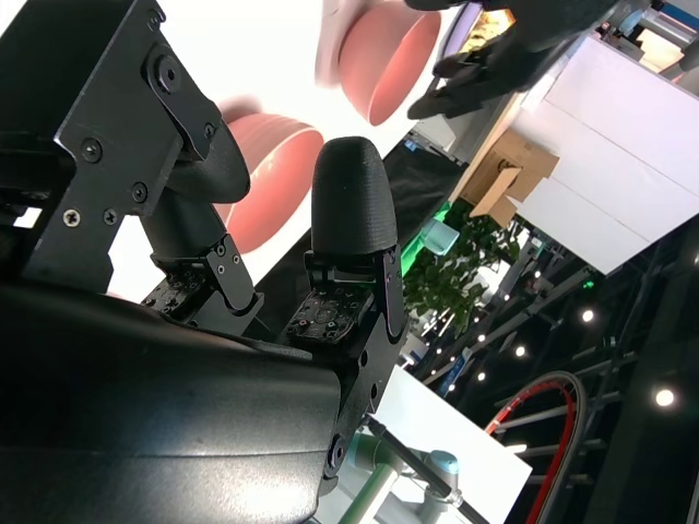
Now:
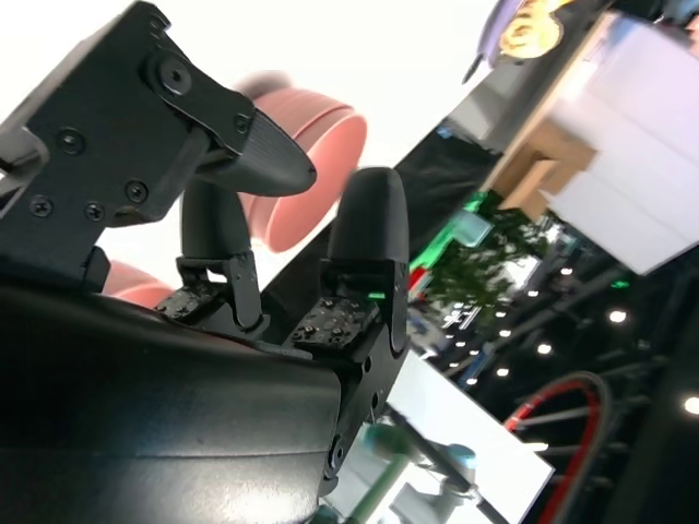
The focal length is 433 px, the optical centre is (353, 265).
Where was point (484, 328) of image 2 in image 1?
[462, 333]
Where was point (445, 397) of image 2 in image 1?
[425, 405]
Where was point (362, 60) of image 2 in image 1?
[324, 83]
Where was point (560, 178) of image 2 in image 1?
[526, 184]
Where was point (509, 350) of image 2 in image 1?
[486, 355]
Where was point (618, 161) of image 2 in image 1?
[579, 167]
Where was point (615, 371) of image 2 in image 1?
[589, 369]
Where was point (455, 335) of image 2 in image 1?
[434, 342]
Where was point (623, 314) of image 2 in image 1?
[593, 314]
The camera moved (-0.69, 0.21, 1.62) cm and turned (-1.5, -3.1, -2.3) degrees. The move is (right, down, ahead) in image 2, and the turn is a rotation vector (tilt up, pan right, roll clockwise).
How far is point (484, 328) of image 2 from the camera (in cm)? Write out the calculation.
In image 1: (462, 333)
Lens distortion: small
Without the rotation = (462, 333) rotated by (1.5, 3.1, 2.3) degrees = (484, 327)
Disparity in y = 327 − 328 = -1 px, too small to triangulate
Depth by eye ≈ 473.3 cm
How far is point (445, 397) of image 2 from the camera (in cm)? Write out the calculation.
In image 1: (425, 405)
Lens distortion: small
Without the rotation = (425, 405) rotated by (1.5, 3.1, 2.3) degrees = (443, 397)
Disparity in x = 443 − 445 = -2 px, too small to triangulate
Depth by eye ≈ 195.3 cm
